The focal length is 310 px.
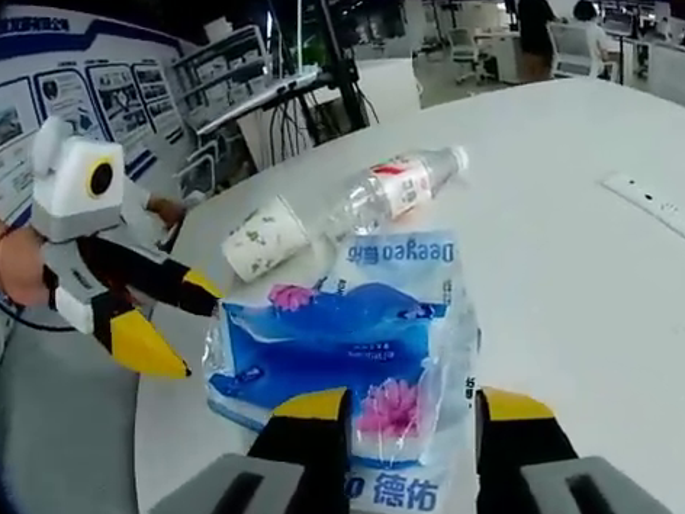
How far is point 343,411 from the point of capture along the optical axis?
9.2cm

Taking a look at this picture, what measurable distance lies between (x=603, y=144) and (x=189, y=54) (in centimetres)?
521.1

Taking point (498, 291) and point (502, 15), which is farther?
point (502, 15)

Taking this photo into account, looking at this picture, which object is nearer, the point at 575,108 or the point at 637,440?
the point at 637,440

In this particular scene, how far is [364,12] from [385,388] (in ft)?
18.10

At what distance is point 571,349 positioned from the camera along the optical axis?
0.15 metres

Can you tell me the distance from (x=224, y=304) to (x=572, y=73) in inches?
118.27

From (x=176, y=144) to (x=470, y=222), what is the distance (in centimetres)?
399.6

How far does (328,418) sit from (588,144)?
472 mm

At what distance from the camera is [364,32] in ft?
13.28

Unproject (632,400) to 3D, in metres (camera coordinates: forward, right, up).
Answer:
(0.103, 0.164, -0.089)

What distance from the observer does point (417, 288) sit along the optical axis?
22.1 centimetres

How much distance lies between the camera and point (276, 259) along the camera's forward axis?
30.8 centimetres

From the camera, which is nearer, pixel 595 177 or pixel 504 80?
pixel 595 177

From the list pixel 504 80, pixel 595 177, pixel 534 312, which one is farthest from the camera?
pixel 504 80

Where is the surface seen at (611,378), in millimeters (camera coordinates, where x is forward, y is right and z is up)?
(121, 158, -78)

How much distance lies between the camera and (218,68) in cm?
386.4

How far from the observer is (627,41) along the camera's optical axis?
1450mm

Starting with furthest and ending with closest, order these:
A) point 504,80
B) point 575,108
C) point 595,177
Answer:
1. point 504,80
2. point 575,108
3. point 595,177

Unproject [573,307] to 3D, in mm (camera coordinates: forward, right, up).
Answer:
(169, 161, -37)

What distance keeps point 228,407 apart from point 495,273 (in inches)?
8.42

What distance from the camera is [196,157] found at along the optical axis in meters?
2.02

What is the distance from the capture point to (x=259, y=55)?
3.98 metres
